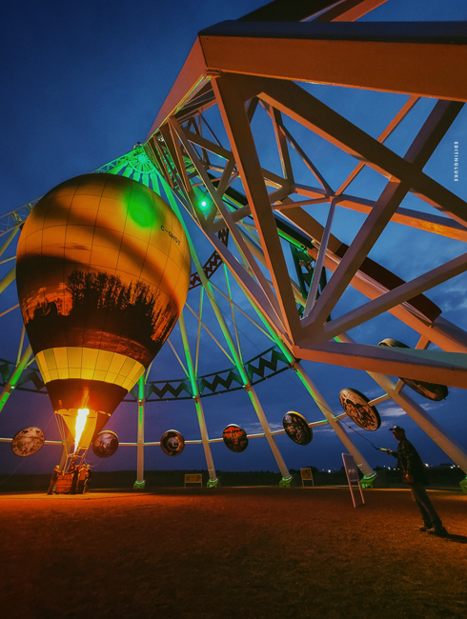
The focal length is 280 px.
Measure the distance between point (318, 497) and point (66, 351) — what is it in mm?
8700

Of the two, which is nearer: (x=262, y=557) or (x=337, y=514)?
(x=262, y=557)

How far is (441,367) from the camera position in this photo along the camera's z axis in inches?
97.4

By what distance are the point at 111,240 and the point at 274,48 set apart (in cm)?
748

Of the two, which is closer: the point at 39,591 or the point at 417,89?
the point at 417,89

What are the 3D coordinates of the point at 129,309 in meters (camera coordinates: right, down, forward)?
(-3.15, 0.01, 8.53)

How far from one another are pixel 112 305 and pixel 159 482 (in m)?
20.9

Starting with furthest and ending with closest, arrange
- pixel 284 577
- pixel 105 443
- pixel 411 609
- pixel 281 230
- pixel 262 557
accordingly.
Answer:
pixel 105 443
pixel 281 230
pixel 262 557
pixel 284 577
pixel 411 609

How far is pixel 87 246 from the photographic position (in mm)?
8148

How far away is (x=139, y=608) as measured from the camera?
7.44 feet

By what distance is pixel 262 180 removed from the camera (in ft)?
10.8

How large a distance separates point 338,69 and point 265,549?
4.97 metres

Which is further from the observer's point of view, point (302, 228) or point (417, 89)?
point (302, 228)

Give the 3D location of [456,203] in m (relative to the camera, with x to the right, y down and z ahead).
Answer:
(2.88, -1.37, 3.65)

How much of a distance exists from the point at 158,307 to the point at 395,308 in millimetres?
6760

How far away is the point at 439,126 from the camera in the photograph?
3.27 m

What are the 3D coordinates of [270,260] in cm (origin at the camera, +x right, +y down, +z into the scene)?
(48, -64, 370)

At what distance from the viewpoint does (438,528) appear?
13.9ft

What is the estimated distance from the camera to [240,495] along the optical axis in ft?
31.5

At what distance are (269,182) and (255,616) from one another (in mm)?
9142

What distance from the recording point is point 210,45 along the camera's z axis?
235 centimetres

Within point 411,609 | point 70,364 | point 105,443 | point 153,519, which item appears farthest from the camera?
point 105,443

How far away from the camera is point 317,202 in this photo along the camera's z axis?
6285 mm
